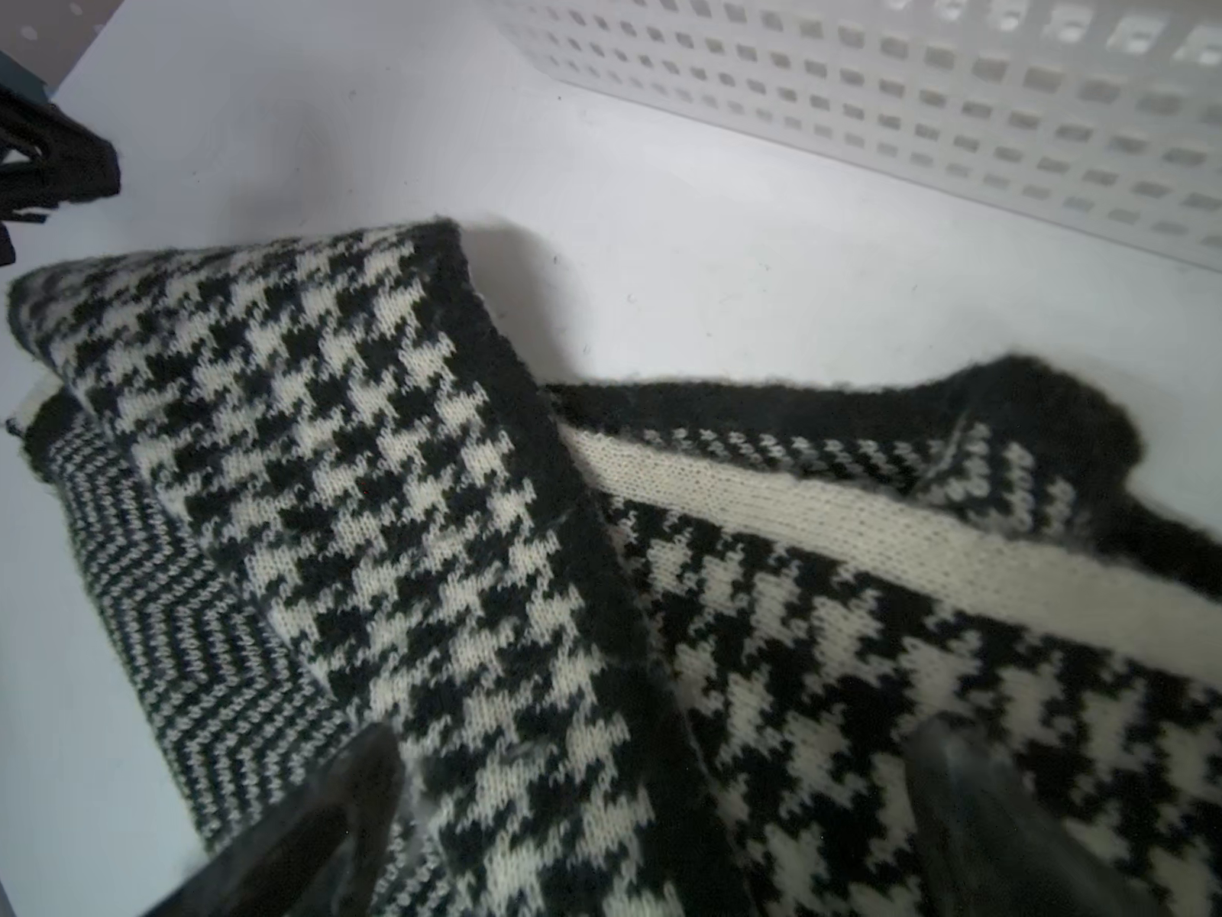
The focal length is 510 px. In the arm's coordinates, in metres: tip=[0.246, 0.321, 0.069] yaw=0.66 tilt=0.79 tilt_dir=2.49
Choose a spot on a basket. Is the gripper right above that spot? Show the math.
Basket: at (1177, 128)
Going straight down, the gripper lands at: (687, 712)
Offset right in the image ≈ 0.110 m
Offset up in the image ≈ 0.113 m
Image right, in the arm's axes = (cos(yaw), sin(yaw)) = (cos(0.66), sin(0.66)) = (0.790, 0.613)
Image up, in the arm's axes = (-sin(yaw), cos(yaw)) = (-0.613, 0.790)
Move = offset right × image right + offset up × image up = 0.110 × (0.790, 0.613) + 0.113 × (-0.613, 0.790) = (0.018, 0.157) m
Goal = tip + move = (0.246, 0.321) + (0.018, 0.157) = (0.264, 0.478) m
Length of the move = √(0.018² + 0.157²) = 0.158 m
Lined up (within 0.02 m)? 0.158 ≥ 0.02, so no
